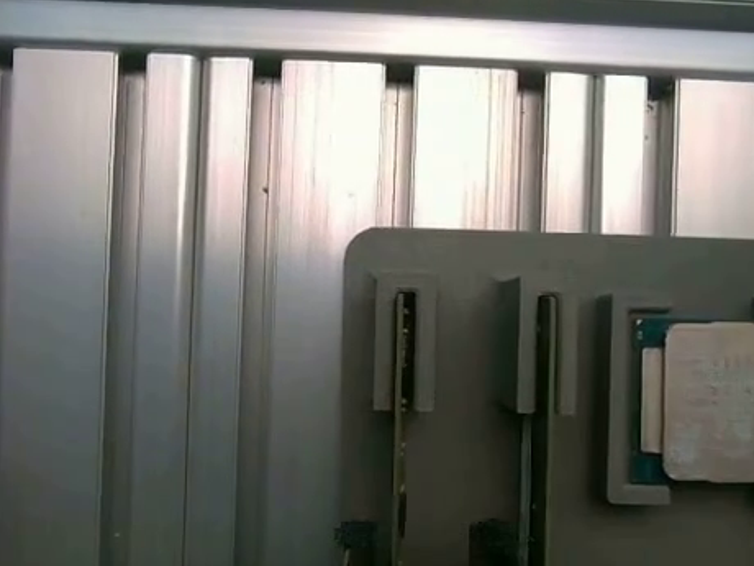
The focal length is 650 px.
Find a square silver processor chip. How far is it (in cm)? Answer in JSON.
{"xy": [738, 392], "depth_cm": 17.3}
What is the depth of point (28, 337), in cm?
18.8
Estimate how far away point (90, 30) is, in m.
0.191
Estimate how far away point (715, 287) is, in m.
0.188
